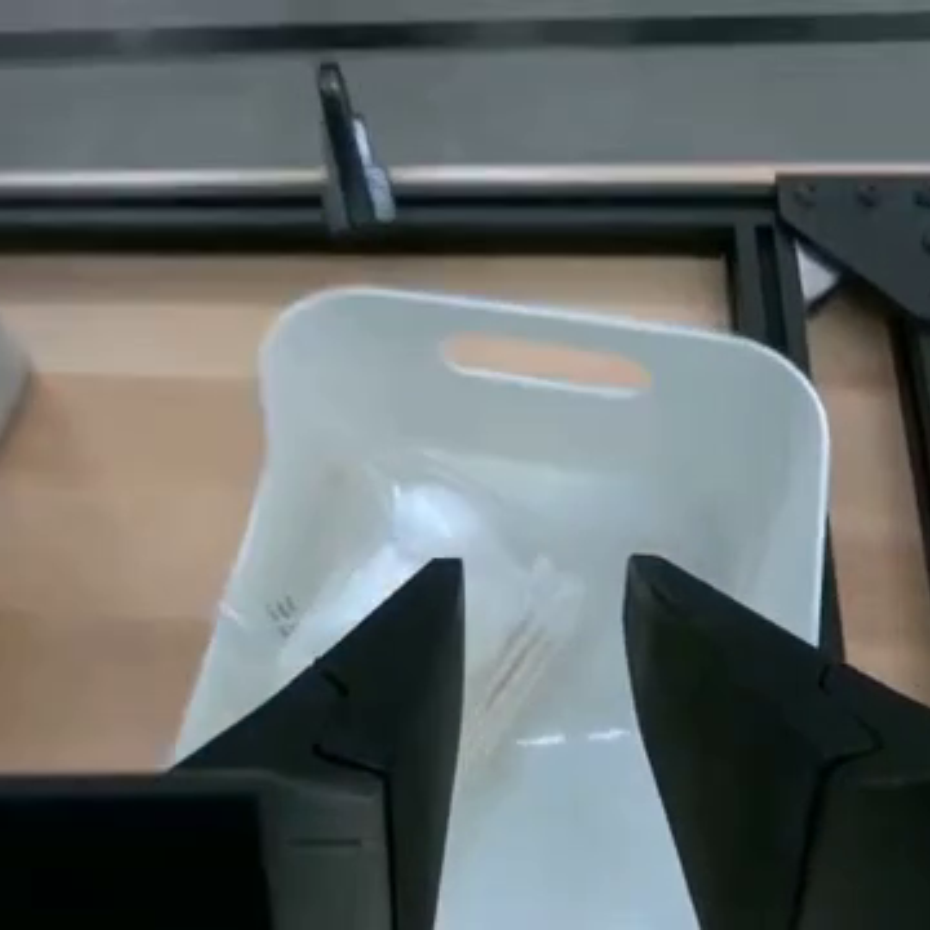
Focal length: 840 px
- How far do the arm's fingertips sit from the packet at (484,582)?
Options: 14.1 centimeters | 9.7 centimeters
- 14.1 centimeters
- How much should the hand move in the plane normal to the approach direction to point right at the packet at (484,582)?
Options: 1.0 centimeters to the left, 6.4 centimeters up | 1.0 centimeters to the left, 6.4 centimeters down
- 1.0 centimeters to the left, 6.4 centimeters down
